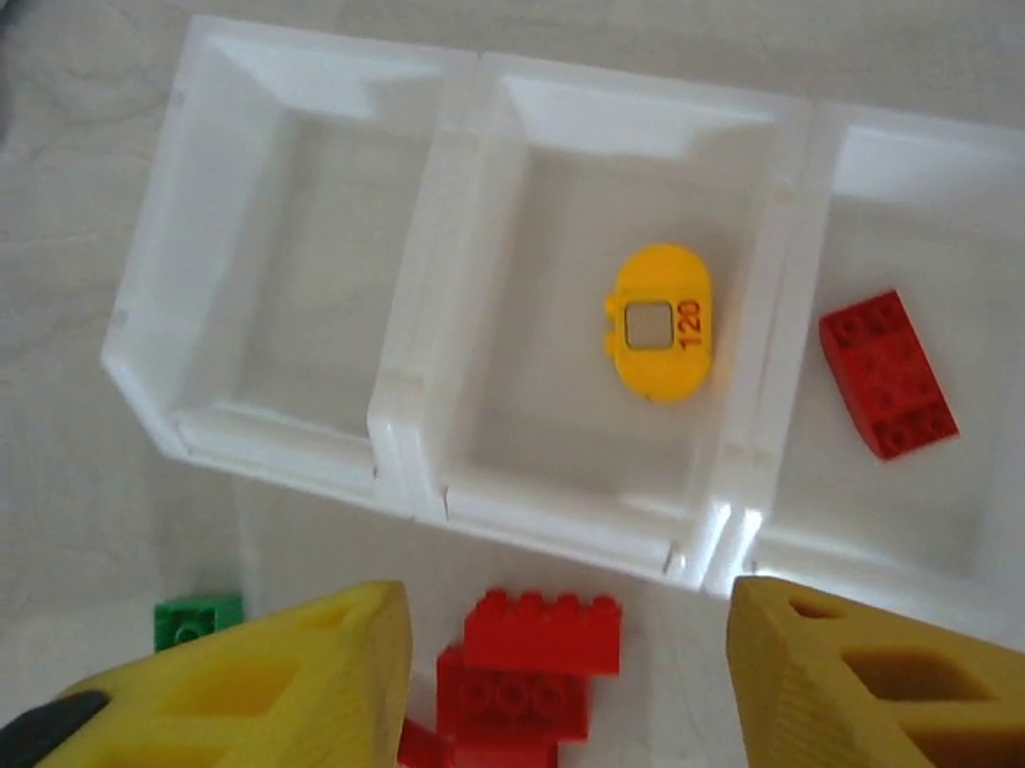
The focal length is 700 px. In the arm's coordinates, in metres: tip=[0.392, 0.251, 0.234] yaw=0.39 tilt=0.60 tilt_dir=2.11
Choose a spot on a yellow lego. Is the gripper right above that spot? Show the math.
Yellow lego: pixel (660, 308)
Where the gripper would land: (613, 507)
Offset right in the image ≈ 0.021 m
Offset up in the image ≈ 0.079 m
Image right, in the arm's axes = (cos(yaw), sin(yaw)) = (cos(0.39), sin(0.39)) = (0.925, 0.380)
Image up, in the arm's axes = (-sin(yaw), cos(yaw)) = (-0.380, 0.925)
Move = offset right * image right + offset up * image up = 0.021 * (0.925, 0.380) + 0.079 * (-0.380, 0.925) = (-0.011, 0.081) m
New position = tip + move = (0.392, 0.251) + (-0.011, 0.081) = (0.381, 0.332) m
Distance to move = sqrt((-0.011)^2 + 0.081^2) = 0.082 m
Lined up (within 0.02 m)? 0.082 >= 0.02, so no
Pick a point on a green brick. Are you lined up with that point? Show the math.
Green brick: pixel (182, 618)
Where the gripper would land: (613, 507)
Offset right in the image ≈ -0.197 m
Offset up in the image ≈ -0.052 m
Image right, in the arm's axes = (cos(yaw), sin(yaw)) = (cos(0.39), sin(0.39)) = (0.925, 0.380)
Image up, in the arm's axes = (-sin(yaw), cos(yaw)) = (-0.380, 0.925)
Move = offset right * image right + offset up * image up = -0.197 * (0.925, 0.380) + (-0.052) * (-0.380, 0.925) = (-0.162, -0.123) m
New position = tip + move = (0.392, 0.251) + (-0.162, -0.123) = (0.230, 0.128) m
Distance to move = sqrt((-0.162)^2 + (-0.123)^2) = 0.203 m
Lined up (within 0.02 m)? 0.203 >= 0.02, so no
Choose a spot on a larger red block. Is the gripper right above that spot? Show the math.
Larger red block: pixel (895, 401)
Where the gripper would land: (613, 507)
Offset right in the image ≈ 0.113 m
Offset up in the image ≈ 0.041 m
Image right, in the arm's axes = (cos(yaw), sin(yaw)) = (cos(0.39), sin(0.39)) = (0.925, 0.380)
Image up, in the arm's axes = (-sin(yaw), cos(yaw)) = (-0.380, 0.925)
Move = offset right * image right + offset up * image up = 0.113 * (0.925, 0.380) + 0.041 * (-0.380, 0.925) = (0.089, 0.081) m
New position = tip + move = (0.392, 0.251) + (0.089, 0.081) = (0.481, 0.332) m
Distance to move = sqrt(0.089^2 + 0.081^2) = 0.120 m
Lined up (within 0.02 m)? 0.120 >= 0.02, so no
